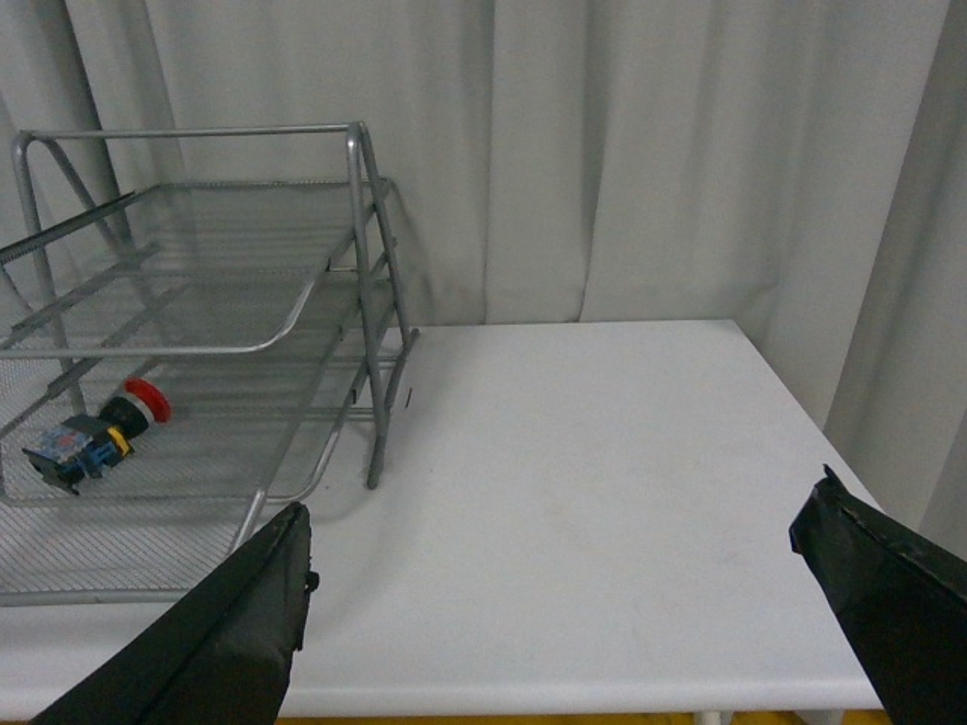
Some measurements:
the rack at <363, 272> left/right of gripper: left
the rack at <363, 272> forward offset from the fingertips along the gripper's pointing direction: 15.7 inches
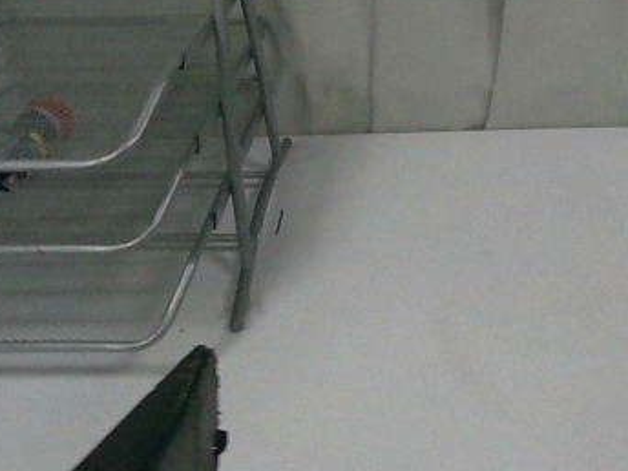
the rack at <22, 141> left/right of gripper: left
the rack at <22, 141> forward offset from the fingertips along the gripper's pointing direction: 12.5 inches
